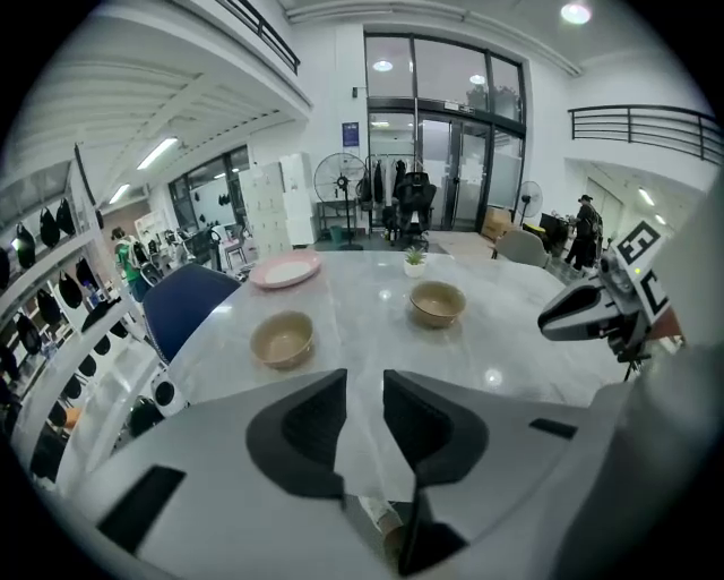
(1) Camera distance of the spot at pixel (273,181)? Use metres. Reply in plain English.
Solution: Approximately 2.47 m.
(2) If you measured from the camera, would the spot at pixel (471,204) or the spot at pixel (430,213) be closer? Reply in plain English.
Solution: The spot at pixel (430,213), it seems.
(3) Where in the image do you see a pink plate, and how far from the camera (in metres)?
Solution: (285,271), 0.54 m
